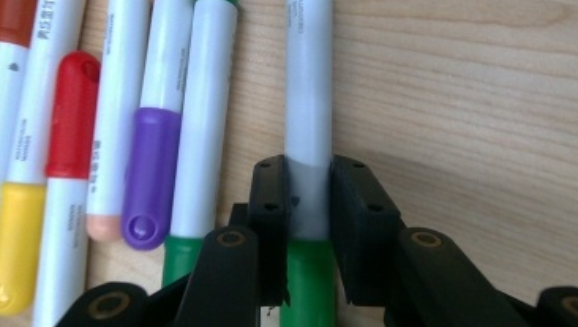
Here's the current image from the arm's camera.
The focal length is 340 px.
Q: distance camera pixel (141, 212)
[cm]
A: About 11.0 centimetres from the camera.
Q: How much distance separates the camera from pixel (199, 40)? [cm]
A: About 11.6 centimetres.
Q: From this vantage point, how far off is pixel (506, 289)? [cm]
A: Close to 10.8 centimetres.
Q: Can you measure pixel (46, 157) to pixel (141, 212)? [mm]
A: About 46 millimetres.
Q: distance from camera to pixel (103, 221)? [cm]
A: About 11.3 centimetres.
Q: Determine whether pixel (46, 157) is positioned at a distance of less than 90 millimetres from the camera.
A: No.
